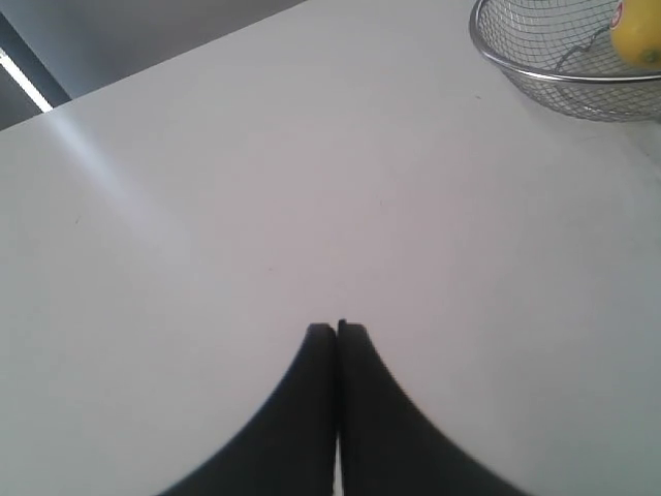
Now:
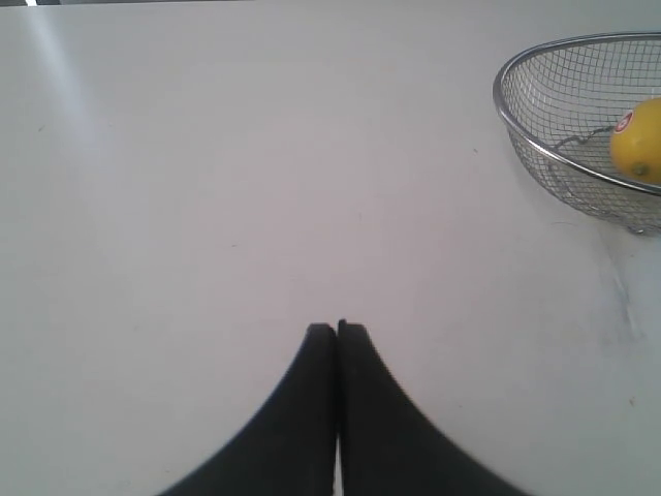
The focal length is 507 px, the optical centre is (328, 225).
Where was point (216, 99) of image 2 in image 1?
[220, 139]
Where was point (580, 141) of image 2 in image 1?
[583, 49]
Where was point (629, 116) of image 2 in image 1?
[620, 7]
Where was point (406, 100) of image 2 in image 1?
[396, 73]
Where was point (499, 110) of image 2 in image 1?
[482, 52]
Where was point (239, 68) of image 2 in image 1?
[232, 102]
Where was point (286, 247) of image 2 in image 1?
[321, 255]
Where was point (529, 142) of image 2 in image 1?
[521, 72]
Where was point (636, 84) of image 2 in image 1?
out of view
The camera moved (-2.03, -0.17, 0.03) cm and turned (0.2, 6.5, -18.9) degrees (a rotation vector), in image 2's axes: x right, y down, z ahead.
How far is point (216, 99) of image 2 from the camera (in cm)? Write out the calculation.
In image 1: (220, 139)
Lens distortion: small
Corrected for the turn = (220, 139) rotated by (-0.2, -6.5, 18.9) degrees = (194, 98)
Shift in x = 194 - 216 = -22 px
Pixels from centre = 194 - 328 = -134 px
Depth = (focal length × move right - pixels from centre × move ahead) / shift = (507 × (-2.03) - (-134) × 0.03) / (-22) = (-1029.21 - (-4.02)) / (-22) = -1025.19 / (-22) = 46.6 cm
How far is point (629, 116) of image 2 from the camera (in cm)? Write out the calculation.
In image 1: (620, 7)
Lens distortion: small
Corrected for the turn = (620, 7) rotated by (-0.2, -6.5, 18.9) degrees = (598, 113)
Shift in x = 598 - 629 = -31 px
Pixels from centre = 598 - 328 = 270 px
Depth = (focal length × move right - pixels from centre × move ahead) / shift = (507 × (-2.03) - 270 × 0.03) / (-31) = (-1029.21 - 8.1) / (-31) = -1037.31 / (-31) = 33.5 cm
